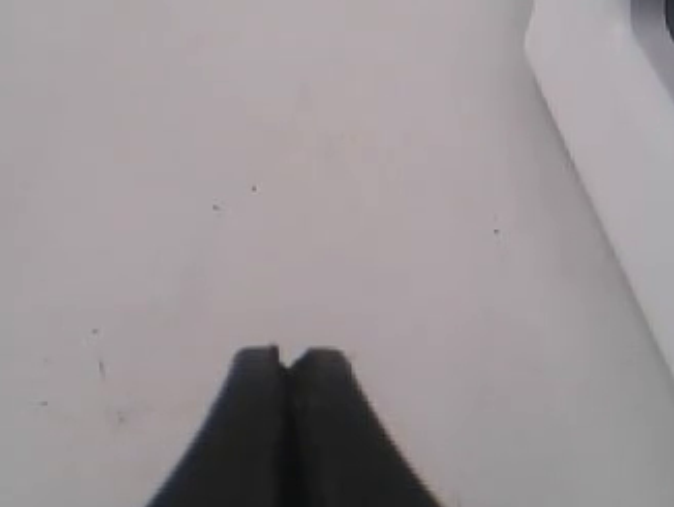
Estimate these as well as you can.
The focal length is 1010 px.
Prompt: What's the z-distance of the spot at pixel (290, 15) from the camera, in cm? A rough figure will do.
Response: Its depth is about 41 centimetres.

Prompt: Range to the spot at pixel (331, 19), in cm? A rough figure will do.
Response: It's 41 centimetres away.

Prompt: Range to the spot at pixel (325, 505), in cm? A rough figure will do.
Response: Close to 9 centimetres.

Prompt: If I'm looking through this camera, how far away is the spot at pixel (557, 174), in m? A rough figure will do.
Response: Close to 0.36 metres.

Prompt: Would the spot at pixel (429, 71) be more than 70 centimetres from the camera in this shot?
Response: no

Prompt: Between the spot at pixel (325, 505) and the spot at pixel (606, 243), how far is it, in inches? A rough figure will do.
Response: I get 10 inches.

